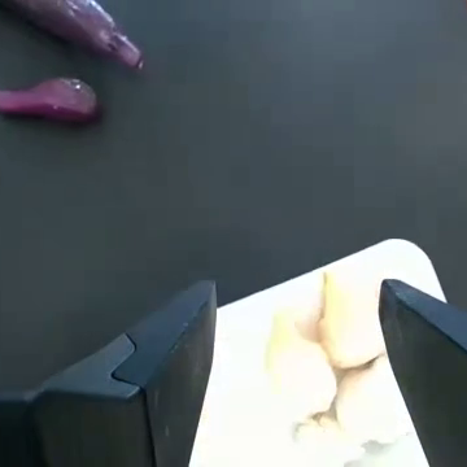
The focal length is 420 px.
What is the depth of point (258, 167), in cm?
30.7
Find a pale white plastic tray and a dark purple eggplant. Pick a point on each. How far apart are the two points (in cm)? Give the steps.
Pale white plastic tray: at (243, 435), depth ≈ 26.7 cm
Dark purple eggplant: at (61, 101), depth ≈ 25.2 cm
Offset in the image plane ≈ 23.4 cm
Depth offset = 26.7 − 25.2 = 1.5 cm
Straight-line distance = √(offset in the image plane² + depth offset²) = √(23.4² + 1.5²) = 23.4 cm
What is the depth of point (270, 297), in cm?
29.0
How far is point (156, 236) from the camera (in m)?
0.28
